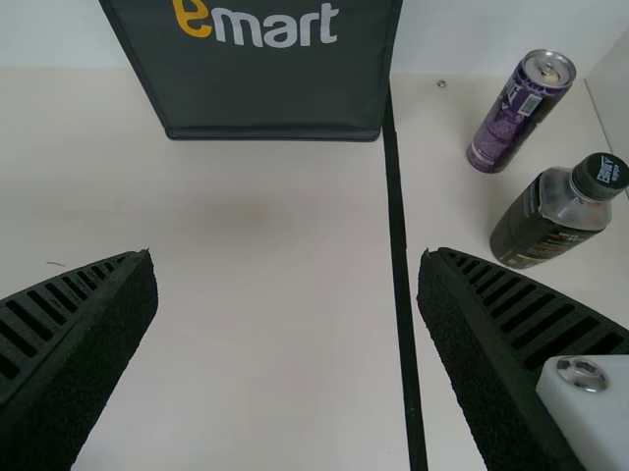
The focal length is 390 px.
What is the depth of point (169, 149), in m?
0.523
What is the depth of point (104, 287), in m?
0.092
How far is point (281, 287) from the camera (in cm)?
44.5
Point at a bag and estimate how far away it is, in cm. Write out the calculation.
Position in the image: (266, 93)
Endpoints: (135, 71), (388, 71)
Apparent size = 388 - 135 = 253 px
True size ≈ 27.8 cm
Distance = focal length × true size / apparent size = 390 × 27.8 / 253 = 42.9 cm
